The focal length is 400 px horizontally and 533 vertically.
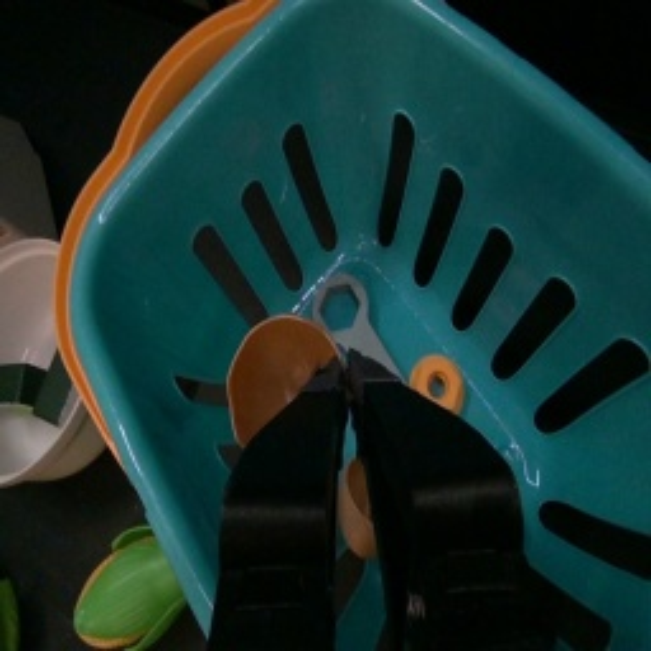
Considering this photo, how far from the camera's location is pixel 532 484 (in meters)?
0.240

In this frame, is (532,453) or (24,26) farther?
(24,26)

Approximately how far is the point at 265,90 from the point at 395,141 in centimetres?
7.4

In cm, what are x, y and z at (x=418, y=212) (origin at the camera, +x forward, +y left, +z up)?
(23.8, -5.4, 5.0)

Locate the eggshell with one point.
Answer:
(265, 382)

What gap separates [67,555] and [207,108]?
233 millimetres

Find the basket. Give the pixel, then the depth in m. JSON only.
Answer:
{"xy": [507, 230], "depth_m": 0.192}

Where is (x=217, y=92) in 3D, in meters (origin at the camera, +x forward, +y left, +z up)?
(0.173, 0.048, 0.075)

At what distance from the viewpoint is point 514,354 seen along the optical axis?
0.230 meters

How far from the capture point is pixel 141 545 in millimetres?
234

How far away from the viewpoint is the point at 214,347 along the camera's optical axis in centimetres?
22.9

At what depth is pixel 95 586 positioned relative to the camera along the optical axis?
22.2 centimetres

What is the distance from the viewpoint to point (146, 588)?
0.726 ft

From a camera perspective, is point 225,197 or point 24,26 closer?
point 225,197

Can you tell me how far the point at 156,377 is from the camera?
0.180 metres

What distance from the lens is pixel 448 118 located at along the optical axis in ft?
0.602

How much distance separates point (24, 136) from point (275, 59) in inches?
10.66

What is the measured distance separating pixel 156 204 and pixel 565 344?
0.658 ft

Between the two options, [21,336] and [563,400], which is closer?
[563,400]
